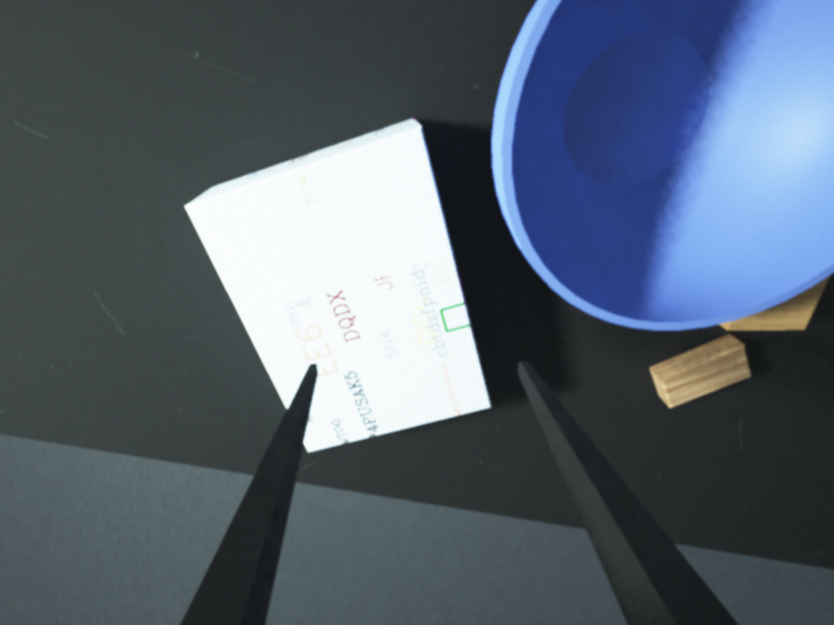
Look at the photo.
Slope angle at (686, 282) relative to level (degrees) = 72
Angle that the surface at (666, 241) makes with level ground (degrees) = 47
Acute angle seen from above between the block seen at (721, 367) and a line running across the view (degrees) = 27
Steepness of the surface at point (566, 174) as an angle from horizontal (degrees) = 33
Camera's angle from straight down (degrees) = 27
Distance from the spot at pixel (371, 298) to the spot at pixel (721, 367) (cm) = 18.8
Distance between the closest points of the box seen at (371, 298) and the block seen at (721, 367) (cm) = 9.4
